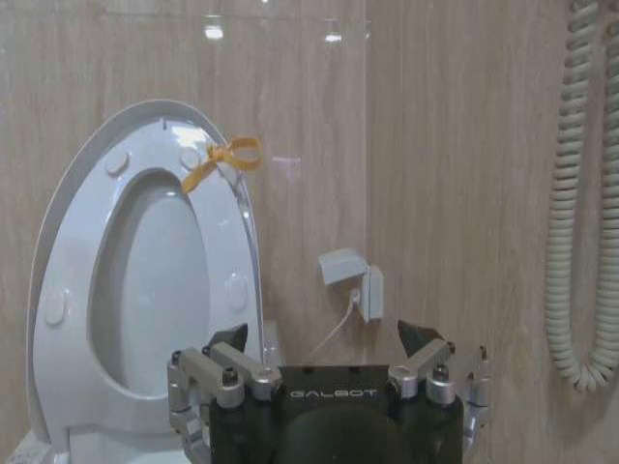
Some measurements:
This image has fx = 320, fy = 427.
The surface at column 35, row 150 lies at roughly 79.1 cm from the camera.
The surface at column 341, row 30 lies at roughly 85.2 cm from the camera.
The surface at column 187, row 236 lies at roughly 58.5 cm from the camera.
